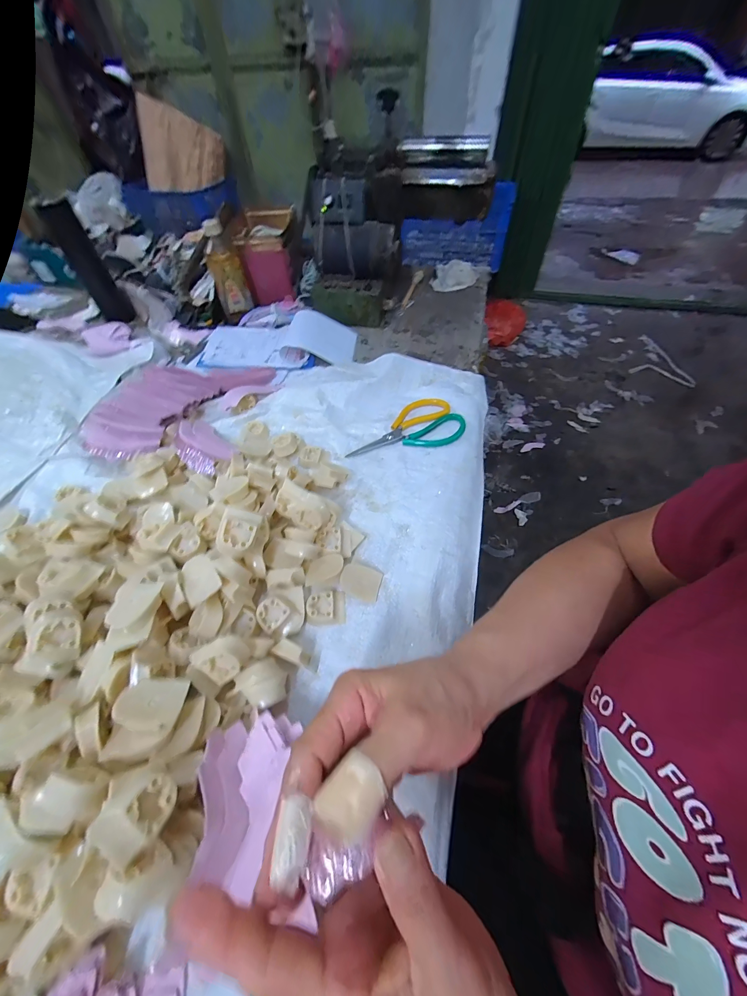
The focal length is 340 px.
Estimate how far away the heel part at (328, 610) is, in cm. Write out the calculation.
Opposite edges: (305, 607), (345, 607)
Actual size ≈ 4.4 cm
Size in the image = 345 - 305 = 40 px
Distance from the camera = focal length × actual size / size in the image = 340 × 4.4 / 40 = 37.4 cm
